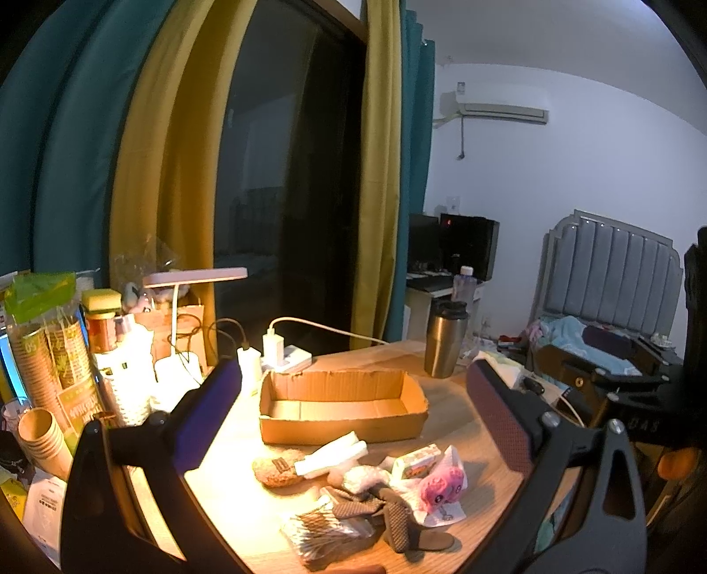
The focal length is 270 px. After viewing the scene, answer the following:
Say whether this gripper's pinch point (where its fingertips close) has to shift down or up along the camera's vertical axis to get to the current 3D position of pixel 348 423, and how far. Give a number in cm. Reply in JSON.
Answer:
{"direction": "down", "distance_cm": 16.0}

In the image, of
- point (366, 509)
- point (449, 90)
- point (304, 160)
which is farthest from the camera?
point (449, 90)

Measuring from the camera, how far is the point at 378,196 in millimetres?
1054

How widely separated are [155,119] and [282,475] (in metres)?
0.669

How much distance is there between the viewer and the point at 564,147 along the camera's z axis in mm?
1468

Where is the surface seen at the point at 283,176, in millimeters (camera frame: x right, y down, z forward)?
(-291, -469, 1073)

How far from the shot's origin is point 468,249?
1824mm

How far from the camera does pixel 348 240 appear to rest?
1170 millimetres

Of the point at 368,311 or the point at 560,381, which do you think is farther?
the point at 368,311

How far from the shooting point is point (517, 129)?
1.668 metres

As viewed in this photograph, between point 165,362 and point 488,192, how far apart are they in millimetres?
2301

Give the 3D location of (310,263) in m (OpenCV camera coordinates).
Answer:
(-0.187, -0.100, 1.232)

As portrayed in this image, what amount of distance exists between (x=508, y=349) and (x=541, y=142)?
173.5 cm

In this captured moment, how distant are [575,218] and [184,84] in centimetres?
241.6

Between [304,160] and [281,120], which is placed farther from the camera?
[304,160]

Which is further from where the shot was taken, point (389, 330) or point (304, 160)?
point (389, 330)

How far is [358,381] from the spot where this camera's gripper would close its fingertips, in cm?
37.5

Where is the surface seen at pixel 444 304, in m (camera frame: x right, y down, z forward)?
(0.207, 0.042, 0.576)

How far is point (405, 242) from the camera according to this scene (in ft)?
4.065

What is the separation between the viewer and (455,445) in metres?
0.369

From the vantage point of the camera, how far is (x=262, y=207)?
1.021m

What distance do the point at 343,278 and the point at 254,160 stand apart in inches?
25.46

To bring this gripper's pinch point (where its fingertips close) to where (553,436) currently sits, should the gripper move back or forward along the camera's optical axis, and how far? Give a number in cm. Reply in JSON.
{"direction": "back", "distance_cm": 7.7}

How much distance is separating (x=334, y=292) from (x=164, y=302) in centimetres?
89.2

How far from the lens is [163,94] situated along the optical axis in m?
0.349

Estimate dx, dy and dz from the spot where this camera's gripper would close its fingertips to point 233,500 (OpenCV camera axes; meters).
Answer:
(-0.150, 0.241, 0.109)

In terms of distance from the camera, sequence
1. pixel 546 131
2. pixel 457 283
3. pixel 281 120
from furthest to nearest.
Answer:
1. pixel 546 131
2. pixel 281 120
3. pixel 457 283
